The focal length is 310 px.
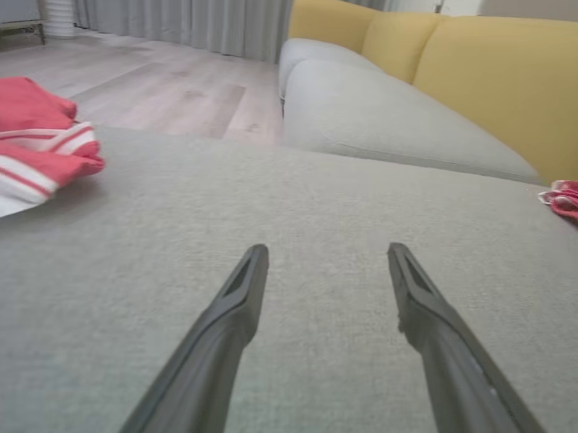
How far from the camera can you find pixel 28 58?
78.98 inches

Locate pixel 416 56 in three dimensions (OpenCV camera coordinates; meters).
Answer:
(0.647, -0.815, 1.514)

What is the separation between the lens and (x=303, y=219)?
248 mm

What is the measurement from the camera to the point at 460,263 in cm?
22.3

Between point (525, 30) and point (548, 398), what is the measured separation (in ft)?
3.61

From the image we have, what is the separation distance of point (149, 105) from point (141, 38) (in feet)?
7.37

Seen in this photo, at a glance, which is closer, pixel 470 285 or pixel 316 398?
pixel 316 398

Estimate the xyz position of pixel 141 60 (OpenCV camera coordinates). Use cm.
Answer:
(-108.6, -115.3, 241.9)

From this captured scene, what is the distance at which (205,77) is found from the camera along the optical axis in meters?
2.29

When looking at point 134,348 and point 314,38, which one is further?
point 314,38

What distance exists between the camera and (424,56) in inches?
56.49

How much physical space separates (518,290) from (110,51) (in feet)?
10.03

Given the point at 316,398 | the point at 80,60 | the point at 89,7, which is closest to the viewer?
the point at 316,398

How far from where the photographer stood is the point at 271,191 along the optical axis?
0.918 feet

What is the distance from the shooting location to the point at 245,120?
5.373 ft

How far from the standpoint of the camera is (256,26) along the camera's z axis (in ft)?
10.66

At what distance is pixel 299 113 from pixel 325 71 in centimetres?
38.5

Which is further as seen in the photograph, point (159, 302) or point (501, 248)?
point (501, 248)

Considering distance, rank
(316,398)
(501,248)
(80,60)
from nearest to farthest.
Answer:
(316,398) → (501,248) → (80,60)

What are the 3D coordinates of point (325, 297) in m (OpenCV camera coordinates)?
(0.022, 0.050, 0.184)

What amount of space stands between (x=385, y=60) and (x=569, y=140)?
4.994 ft

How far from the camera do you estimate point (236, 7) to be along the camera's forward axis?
3.15 meters

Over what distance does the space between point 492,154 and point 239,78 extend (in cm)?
220.5
